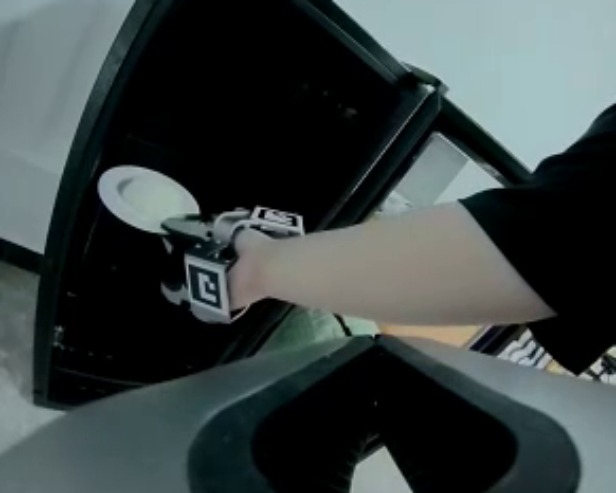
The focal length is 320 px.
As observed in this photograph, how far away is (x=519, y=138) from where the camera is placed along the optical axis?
100.6 cm

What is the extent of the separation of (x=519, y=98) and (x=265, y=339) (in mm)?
1112

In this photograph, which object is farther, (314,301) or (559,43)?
(559,43)

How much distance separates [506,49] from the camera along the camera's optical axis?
76.8 cm

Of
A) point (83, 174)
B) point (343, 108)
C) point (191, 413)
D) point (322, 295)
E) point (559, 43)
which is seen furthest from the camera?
point (559, 43)

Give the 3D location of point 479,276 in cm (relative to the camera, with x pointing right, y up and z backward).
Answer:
(13.2, -2.8, -23.0)

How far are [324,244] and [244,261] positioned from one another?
87 mm

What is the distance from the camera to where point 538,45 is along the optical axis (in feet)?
2.530

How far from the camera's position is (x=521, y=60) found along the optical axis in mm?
798

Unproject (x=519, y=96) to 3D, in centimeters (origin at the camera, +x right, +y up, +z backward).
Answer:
(74.9, 51.6, -88.8)

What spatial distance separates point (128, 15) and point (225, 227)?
256mm

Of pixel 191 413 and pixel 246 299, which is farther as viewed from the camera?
pixel 246 299

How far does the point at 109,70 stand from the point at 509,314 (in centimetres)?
47.1

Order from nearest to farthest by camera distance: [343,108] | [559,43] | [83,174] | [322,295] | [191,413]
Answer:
[191,413] → [322,295] → [83,174] → [343,108] → [559,43]

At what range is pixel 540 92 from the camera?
2.925ft

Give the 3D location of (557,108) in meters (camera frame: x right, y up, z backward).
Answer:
(0.999, 0.521, -0.954)

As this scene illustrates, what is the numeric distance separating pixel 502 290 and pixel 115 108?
1.462 ft

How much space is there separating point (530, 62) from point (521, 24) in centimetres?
15.0

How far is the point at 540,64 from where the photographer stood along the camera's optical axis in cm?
82.1

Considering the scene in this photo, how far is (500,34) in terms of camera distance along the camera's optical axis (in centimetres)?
73.5

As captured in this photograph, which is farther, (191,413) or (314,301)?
(314,301)

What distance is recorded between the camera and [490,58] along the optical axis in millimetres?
783

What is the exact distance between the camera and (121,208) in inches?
16.71
